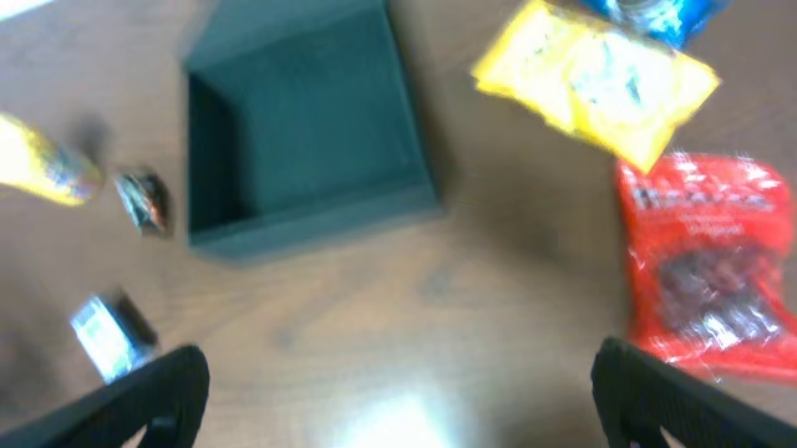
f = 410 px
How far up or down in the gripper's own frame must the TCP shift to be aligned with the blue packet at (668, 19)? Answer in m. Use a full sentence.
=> For the arm to point straight at the blue packet at (668, 19), its up/down shift in the tool frame is 0.087 m up.
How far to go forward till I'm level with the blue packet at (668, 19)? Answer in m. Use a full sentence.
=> The gripper's remaining advance to be level with the blue packet at (668, 19) is 0.306 m.
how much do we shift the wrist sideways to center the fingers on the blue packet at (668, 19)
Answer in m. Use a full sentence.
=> For the fingers to line up with the blue packet at (668, 19), the hand should shift 0.227 m right.
